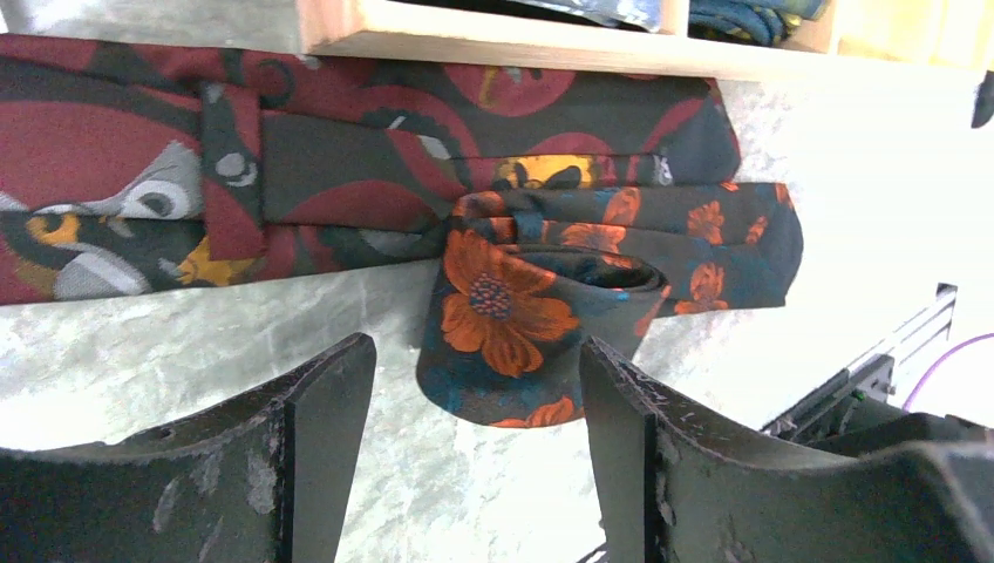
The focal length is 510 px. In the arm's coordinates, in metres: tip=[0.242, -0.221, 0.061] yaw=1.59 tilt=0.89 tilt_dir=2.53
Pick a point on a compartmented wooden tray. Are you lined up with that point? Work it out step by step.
Compartmented wooden tray: at (875, 38)
Going straight down, the gripper lands at: (439, 326)
Gap right in the image ≈ 0.288 m
Gap up in the image ≈ 0.132 m
Image right, in the arm's axes = (cos(yaw), sin(yaw)) = (cos(1.59), sin(1.59)) = (-0.019, 1.000)
Image up, in the arm's axes = (-sin(yaw), cos(yaw)) = (-1.000, -0.019)
Move = gap right · image right + gap up · image up = 0.288 · (-0.019, 1.000) + 0.132 · (-1.000, -0.019) = (-0.137, 0.285) m
Goal = tip + move = (0.242, -0.221) + (-0.137, 0.285) = (0.105, 0.064) m
Distance to move = √((-0.137)² + 0.285²) = 0.316 m
Lined up (within 0.02 m)? 0.316 ≥ 0.02, so no
